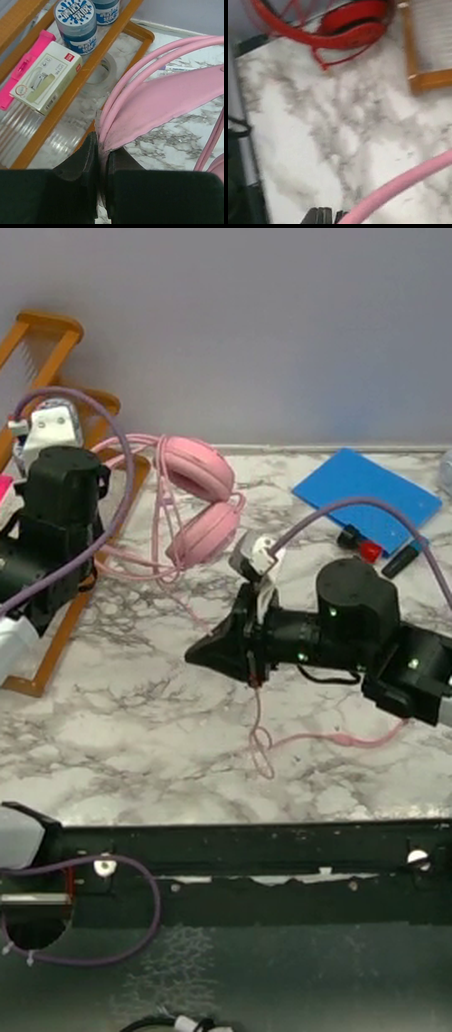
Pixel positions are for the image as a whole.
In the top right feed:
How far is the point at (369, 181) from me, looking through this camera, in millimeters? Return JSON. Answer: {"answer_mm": 464}
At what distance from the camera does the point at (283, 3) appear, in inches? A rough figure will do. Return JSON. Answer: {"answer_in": 24}
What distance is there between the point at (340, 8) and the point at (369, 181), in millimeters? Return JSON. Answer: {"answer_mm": 201}
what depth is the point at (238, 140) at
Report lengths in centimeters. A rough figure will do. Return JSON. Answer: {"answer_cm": 55}
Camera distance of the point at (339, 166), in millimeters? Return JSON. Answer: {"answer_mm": 488}
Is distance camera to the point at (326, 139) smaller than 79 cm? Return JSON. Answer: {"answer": true}
